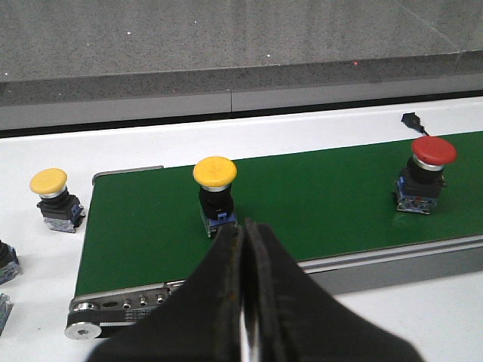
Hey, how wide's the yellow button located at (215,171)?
0.037 metres
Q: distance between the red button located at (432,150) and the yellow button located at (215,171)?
0.202 metres
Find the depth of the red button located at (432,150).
0.345 metres
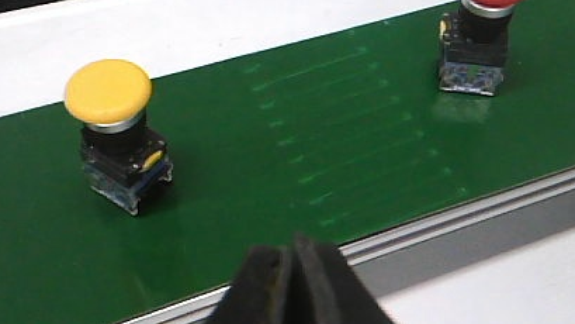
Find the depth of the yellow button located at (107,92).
0.302 metres
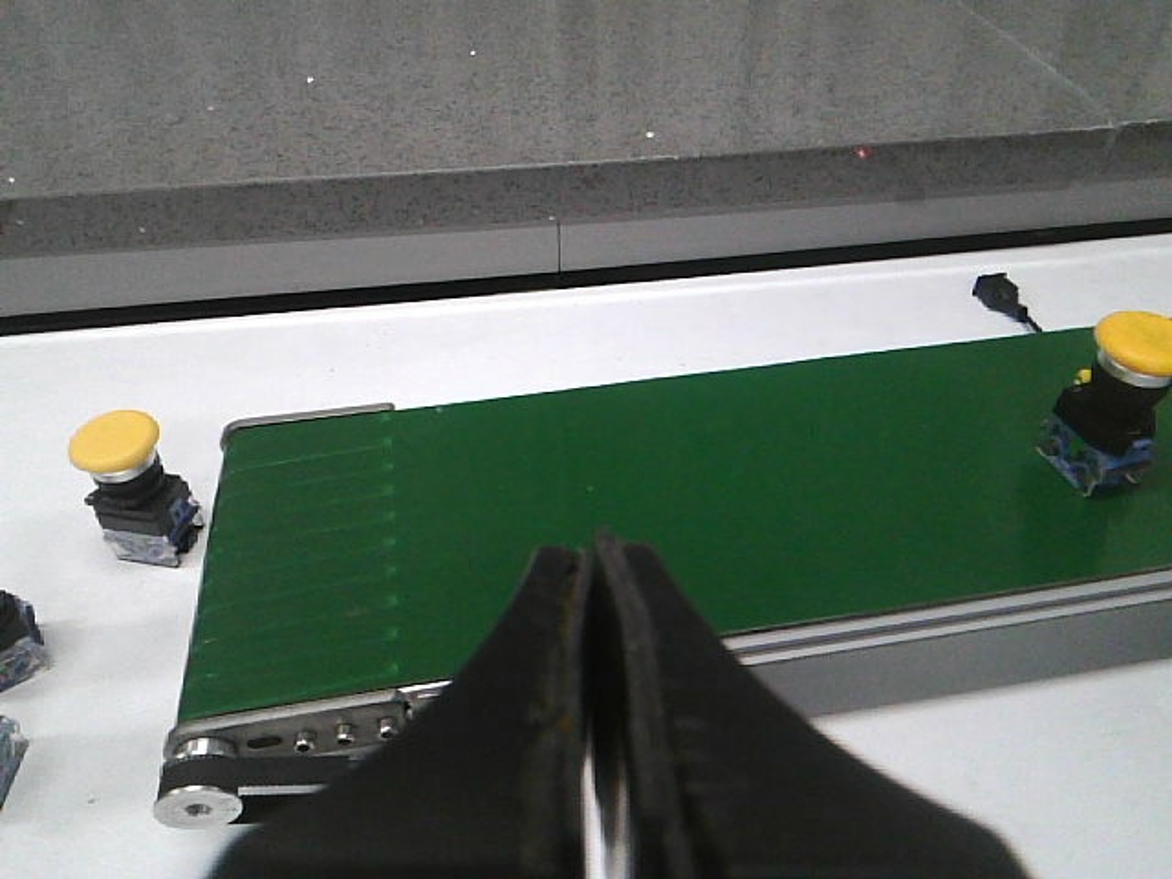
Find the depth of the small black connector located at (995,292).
0.601 metres
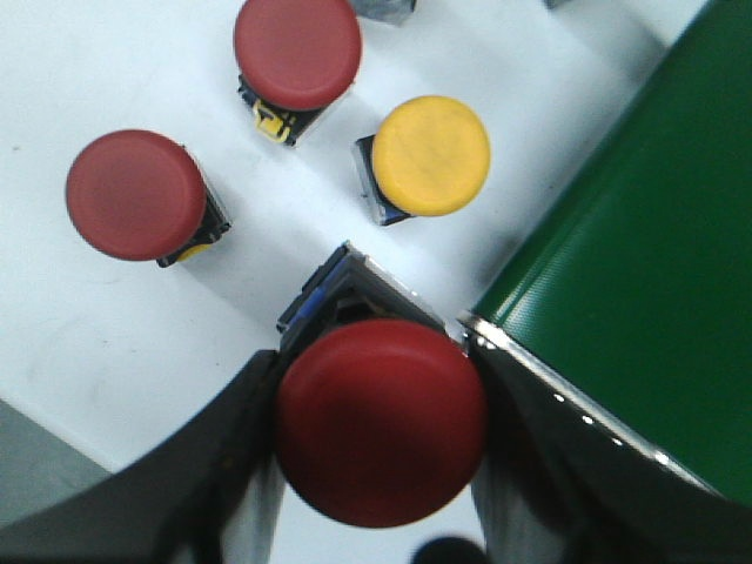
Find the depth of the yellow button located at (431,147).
0.183 metres
